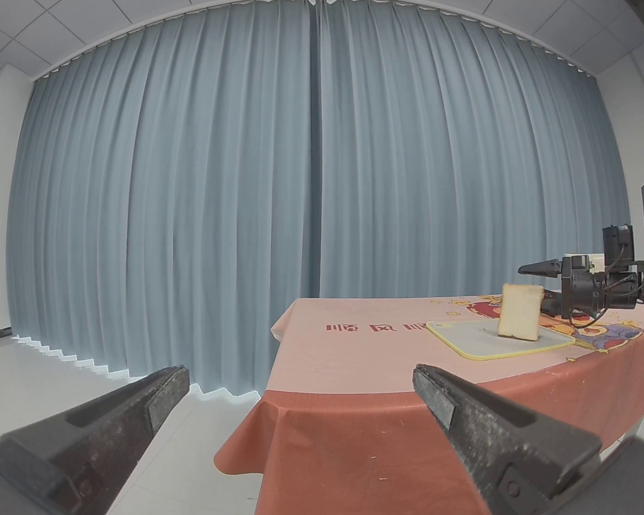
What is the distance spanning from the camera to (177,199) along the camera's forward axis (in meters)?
1.267

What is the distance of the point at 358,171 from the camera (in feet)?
4.227

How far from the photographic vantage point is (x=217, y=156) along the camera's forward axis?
1.282 meters

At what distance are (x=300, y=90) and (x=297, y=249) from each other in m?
0.964

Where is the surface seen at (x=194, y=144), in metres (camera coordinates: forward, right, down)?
(1.272, -0.769, -0.701)

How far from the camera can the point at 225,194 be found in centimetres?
128.2

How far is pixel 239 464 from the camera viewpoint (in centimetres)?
22.2

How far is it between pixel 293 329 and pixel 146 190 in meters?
1.414

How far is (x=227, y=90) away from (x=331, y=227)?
3.598 feet

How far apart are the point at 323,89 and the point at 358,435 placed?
158.0 centimetres

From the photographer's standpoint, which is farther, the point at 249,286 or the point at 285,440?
the point at 249,286

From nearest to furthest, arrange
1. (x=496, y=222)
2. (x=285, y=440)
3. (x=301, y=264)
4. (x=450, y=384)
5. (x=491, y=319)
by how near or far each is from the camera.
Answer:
1. (x=450, y=384)
2. (x=285, y=440)
3. (x=491, y=319)
4. (x=301, y=264)
5. (x=496, y=222)

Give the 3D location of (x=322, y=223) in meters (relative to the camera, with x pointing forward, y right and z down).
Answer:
(1.258, 0.005, -0.176)

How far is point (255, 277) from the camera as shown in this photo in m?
1.298

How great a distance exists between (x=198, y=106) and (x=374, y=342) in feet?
5.400

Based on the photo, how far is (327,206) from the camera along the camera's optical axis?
1.272 m

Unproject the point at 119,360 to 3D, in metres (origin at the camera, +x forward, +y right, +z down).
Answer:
(1.260, -1.381, 0.734)

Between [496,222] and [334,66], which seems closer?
[334,66]

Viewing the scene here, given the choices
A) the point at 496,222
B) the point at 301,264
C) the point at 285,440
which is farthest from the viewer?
the point at 496,222

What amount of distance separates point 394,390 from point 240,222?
3.983ft

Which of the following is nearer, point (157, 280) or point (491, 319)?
point (491, 319)

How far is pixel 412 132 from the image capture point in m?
1.323

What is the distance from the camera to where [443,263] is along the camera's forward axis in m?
1.343
